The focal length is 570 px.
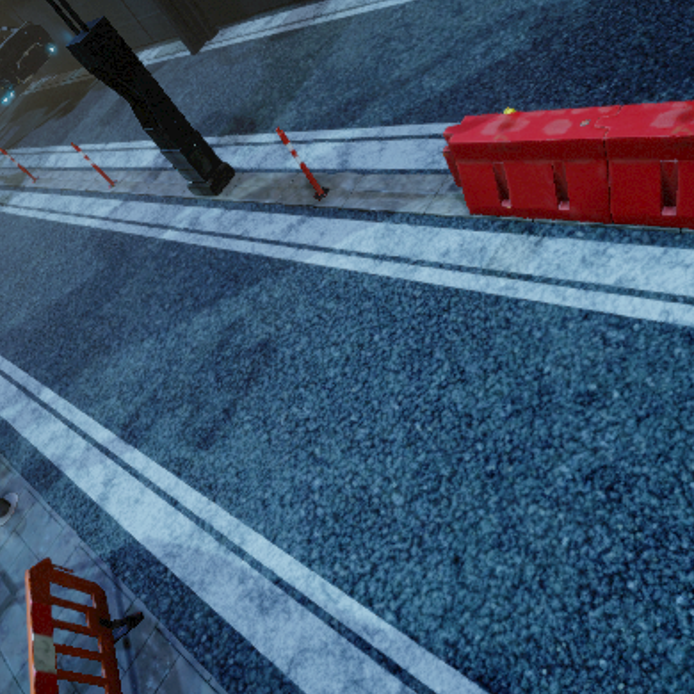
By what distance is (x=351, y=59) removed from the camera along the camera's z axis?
928 cm

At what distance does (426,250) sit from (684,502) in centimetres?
338

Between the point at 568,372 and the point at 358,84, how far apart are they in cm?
613

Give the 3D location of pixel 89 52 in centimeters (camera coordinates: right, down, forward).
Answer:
(-311, -352, 732)

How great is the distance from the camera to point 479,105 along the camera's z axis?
6841 millimetres

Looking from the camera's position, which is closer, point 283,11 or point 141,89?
point 141,89

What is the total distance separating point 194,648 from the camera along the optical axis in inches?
175

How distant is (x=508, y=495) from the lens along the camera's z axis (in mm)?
3919

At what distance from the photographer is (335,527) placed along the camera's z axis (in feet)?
14.6

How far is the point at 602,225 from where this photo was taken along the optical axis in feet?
16.1

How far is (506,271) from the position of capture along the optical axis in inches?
203

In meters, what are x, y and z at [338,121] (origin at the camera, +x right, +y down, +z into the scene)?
(-0.11, -3.10, 8.33)

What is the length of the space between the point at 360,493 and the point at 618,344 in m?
2.27

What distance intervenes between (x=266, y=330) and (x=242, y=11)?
969 centimetres

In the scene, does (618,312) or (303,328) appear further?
(303,328)

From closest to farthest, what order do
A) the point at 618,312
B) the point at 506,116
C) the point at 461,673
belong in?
1. the point at 461,673
2. the point at 618,312
3. the point at 506,116

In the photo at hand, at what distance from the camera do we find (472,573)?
371 cm

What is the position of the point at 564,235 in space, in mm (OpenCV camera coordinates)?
(1917, -949, 5099)

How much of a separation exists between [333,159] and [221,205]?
196 centimetres

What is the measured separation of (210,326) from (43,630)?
3773 mm

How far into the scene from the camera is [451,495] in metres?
4.13

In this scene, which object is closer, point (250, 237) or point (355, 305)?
point (355, 305)

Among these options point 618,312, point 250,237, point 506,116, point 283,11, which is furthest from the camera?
point 283,11
